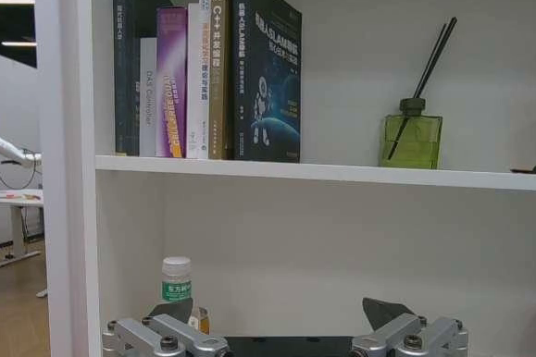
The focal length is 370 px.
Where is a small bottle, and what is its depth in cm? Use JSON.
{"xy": [417, 132], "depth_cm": 58.3}
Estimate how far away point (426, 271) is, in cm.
65.2
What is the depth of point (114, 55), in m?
0.476
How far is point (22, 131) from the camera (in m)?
4.203
